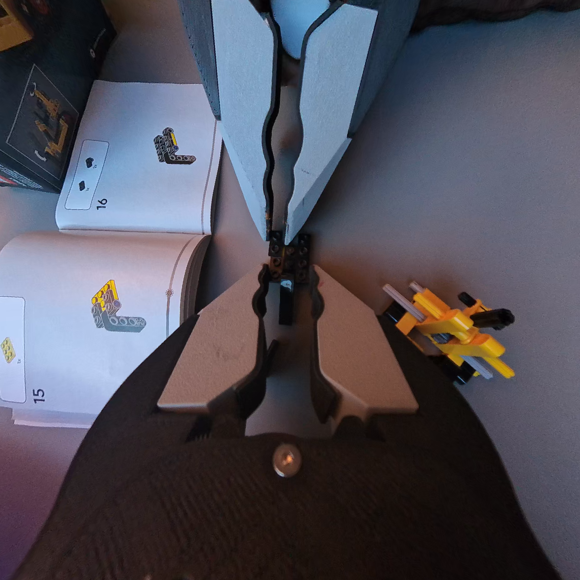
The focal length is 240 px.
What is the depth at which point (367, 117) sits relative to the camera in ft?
0.581

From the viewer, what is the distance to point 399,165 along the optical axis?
0.169 meters

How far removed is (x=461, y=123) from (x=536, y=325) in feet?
0.480

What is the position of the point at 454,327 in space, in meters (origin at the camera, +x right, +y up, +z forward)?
(0.076, -0.017, 0.112)

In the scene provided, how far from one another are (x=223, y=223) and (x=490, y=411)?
0.642 feet

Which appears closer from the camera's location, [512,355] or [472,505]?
[472,505]

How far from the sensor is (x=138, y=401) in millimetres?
64

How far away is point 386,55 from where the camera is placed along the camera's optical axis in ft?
0.317

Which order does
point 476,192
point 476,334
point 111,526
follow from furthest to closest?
point 476,192 → point 476,334 → point 111,526

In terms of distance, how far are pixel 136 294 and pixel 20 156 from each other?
0.111 m

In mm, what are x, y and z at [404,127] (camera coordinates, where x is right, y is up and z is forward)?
(82, 117, 175)

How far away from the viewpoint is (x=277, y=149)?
0.173 metres

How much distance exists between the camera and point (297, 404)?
139 mm

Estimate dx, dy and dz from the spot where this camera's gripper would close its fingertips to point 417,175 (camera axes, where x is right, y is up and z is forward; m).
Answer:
(0.088, 0.064, 0.015)

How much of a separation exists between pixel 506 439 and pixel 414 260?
0.111 metres

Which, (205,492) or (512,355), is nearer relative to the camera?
(205,492)

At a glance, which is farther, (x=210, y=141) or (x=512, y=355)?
(x=210, y=141)

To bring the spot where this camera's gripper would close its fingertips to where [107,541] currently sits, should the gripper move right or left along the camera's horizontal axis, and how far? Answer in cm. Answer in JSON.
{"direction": "left", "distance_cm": 3.0}

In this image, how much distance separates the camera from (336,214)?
163mm

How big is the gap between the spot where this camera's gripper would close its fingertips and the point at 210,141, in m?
0.108

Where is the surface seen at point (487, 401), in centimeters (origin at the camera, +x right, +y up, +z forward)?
(11.3, -6.3, 13.9)

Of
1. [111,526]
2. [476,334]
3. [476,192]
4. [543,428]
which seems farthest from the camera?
[476,192]

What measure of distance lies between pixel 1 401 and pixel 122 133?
0.581 feet

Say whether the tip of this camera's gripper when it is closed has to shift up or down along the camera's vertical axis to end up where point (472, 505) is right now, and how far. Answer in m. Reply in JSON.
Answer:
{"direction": "down", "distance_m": 0.055}

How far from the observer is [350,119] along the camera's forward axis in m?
0.108

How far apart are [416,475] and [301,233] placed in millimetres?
128

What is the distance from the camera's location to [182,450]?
0.051 meters
